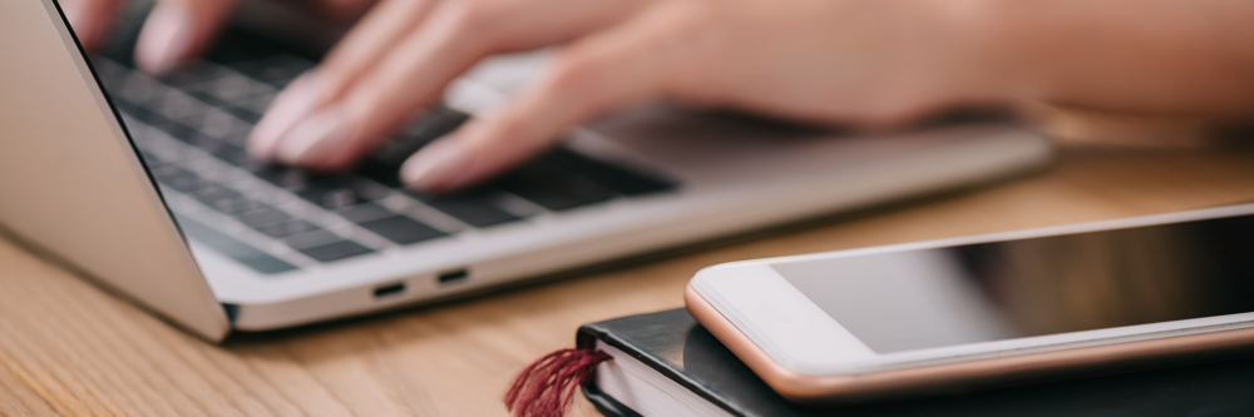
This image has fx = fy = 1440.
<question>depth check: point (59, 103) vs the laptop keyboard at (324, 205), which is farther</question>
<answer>My answer is the laptop keyboard at (324, 205).</answer>
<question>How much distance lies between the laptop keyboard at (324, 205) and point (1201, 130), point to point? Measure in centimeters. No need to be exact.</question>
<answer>Best guess: 25 centimeters.</answer>
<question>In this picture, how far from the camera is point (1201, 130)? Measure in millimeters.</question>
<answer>Estimated at 409 millimeters.</answer>
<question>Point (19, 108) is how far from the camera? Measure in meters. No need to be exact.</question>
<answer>It's 0.25 meters away.</answer>
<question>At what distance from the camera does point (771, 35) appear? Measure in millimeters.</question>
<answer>Approximately 383 millimeters.</answer>
